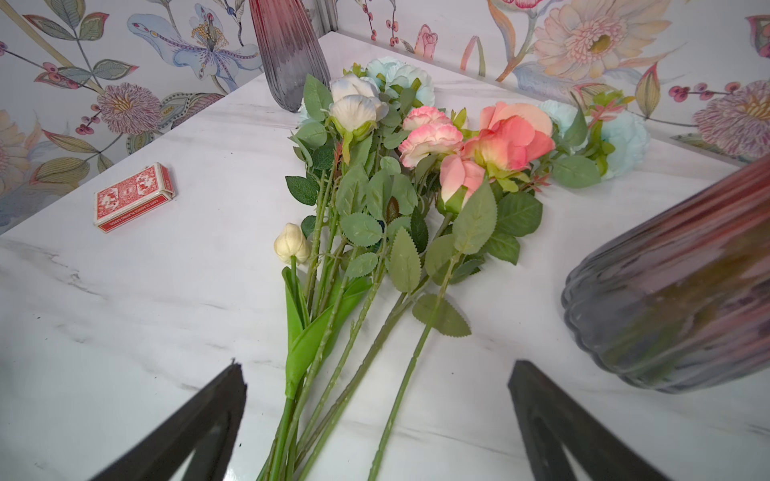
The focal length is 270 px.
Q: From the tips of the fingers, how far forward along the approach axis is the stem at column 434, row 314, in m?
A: roughly 0.117 m
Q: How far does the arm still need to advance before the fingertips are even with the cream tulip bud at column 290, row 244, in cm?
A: roughly 18.0 cm
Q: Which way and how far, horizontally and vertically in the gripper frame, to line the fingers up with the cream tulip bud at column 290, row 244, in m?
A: 0.091 m to the left, then 0.049 m down
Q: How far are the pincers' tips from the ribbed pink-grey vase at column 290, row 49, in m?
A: roughly 0.432 m
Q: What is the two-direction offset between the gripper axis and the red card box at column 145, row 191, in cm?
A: 32.2 cm to the left, then 3.3 cm down
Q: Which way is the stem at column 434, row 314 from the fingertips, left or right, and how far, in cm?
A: 4.9 cm to the right
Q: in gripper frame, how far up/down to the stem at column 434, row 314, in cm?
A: 7.8 cm down
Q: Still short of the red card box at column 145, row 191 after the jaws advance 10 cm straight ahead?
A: yes
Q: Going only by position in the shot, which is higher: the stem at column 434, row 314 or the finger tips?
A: the stem at column 434, row 314
